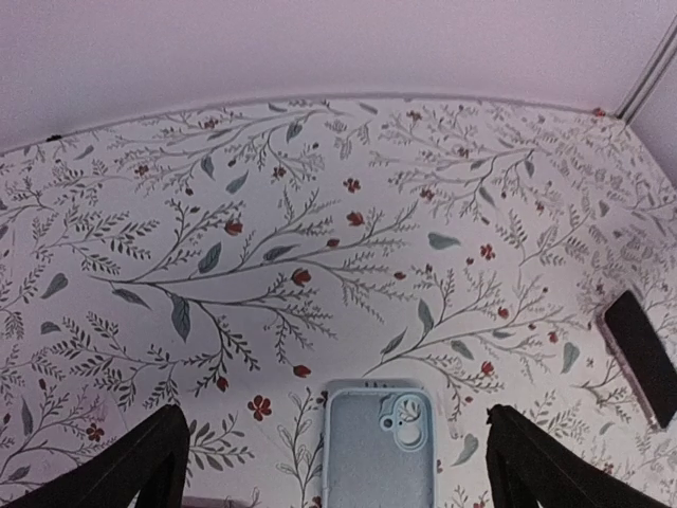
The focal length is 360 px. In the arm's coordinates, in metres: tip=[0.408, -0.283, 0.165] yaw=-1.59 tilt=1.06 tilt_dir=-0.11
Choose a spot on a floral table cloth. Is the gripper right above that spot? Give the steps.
Floral table cloth: at (219, 261)
Spot straight below the gripper: (302, 453)
Gap right in the picture ≈ -0.074 m
Gap up in the picture ≈ 0.142 m
Picture right, in the arm's axes = (cos(yaw), sin(yaw)) = (cos(-1.59), sin(-1.59)) = (-0.019, -1.000)
Picture up, in the arm's axes = (-sin(yaw), cos(yaw)) = (1.000, -0.019)
Move = gap right * picture right + gap up * picture up = -0.074 * (-0.019, -1.000) + 0.142 * (1.000, -0.019) = (0.143, 0.071) m
Goal = tip + move = (0.408, -0.283) + (0.143, 0.071) = (0.551, -0.212) m
Length of the move = sqrt(0.143^2 + 0.071^2) = 0.160 m
Lined up (within 0.02 m)? 0.160 >= 0.02, so no
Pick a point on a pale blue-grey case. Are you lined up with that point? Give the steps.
Pale blue-grey case: at (379, 460)
Spot straight below the gripper: (302, 453)
Gap right in the picture ≈ 0.051 m
Gap up in the picture ≈ -0.006 m
Picture right, in the arm's axes = (cos(yaw), sin(yaw)) = (cos(-1.59), sin(-1.59)) = (-0.019, -1.000)
Picture up, in the arm's axes = (-sin(yaw), cos(yaw)) = (1.000, -0.019)
Move = gap right * picture right + gap up * picture up = 0.051 * (-0.019, -1.000) + (-0.006) * (1.000, -0.019) = (-0.007, -0.051) m
Goal = tip + move = (0.408, -0.283) + (-0.007, -0.051) = (0.401, -0.334) m
Length of the move = sqrt((-0.007)^2 + (-0.051)^2) = 0.051 m
Lined up (within 0.02 m)? 0.051 >= 0.02, so no
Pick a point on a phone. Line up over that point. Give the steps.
Phone: at (630, 338)
Spot straight below the gripper: (302, 453)
Gap right in the picture ≈ 0.315 m
Gap up in the picture ≈ 0.070 m
Picture right, in the arm's axes = (cos(yaw), sin(yaw)) = (cos(-1.59), sin(-1.59)) = (-0.019, -1.000)
Picture up, in the arm's axes = (-sin(yaw), cos(yaw)) = (1.000, -0.019)
Move = gap right * picture right + gap up * picture up = 0.315 * (-0.019, -1.000) + 0.070 * (1.000, -0.019) = (0.064, -0.316) m
Goal = tip + move = (0.408, -0.283) + (0.064, -0.316) = (0.472, -0.599) m
Length of the move = sqrt(0.064^2 + (-0.316)^2) = 0.322 m
Lined up before the move (within 0.02 m)? 0.322 >= 0.02, so no
